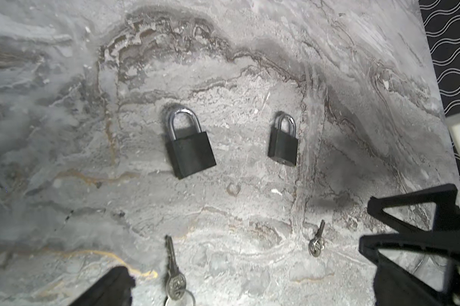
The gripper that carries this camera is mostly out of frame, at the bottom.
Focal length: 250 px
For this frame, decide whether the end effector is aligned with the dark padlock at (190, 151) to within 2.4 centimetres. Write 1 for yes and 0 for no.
0
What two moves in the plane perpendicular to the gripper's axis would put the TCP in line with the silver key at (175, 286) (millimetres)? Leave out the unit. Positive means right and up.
[-53, -80]
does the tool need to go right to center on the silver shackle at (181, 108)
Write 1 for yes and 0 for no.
0
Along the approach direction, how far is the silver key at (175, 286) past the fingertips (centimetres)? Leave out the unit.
5.4
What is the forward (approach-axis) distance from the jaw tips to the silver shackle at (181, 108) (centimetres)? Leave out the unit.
12.8
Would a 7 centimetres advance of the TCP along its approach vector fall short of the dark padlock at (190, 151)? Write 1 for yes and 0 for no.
1
